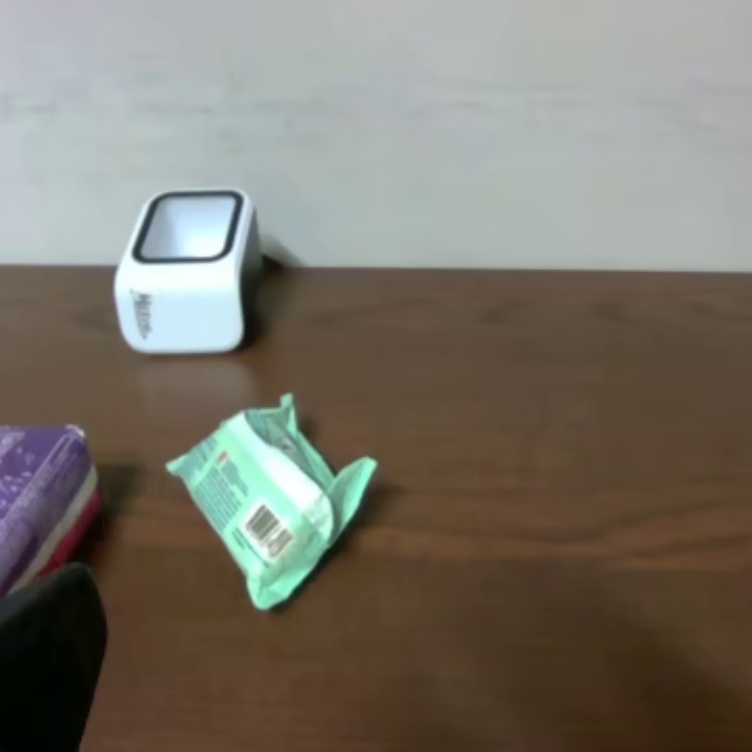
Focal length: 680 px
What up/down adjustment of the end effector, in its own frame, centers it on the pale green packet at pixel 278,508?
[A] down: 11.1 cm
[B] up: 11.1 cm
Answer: [A]
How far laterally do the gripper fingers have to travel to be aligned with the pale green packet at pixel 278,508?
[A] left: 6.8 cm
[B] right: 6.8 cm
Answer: [A]
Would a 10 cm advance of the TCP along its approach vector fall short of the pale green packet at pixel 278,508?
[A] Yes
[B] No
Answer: [A]
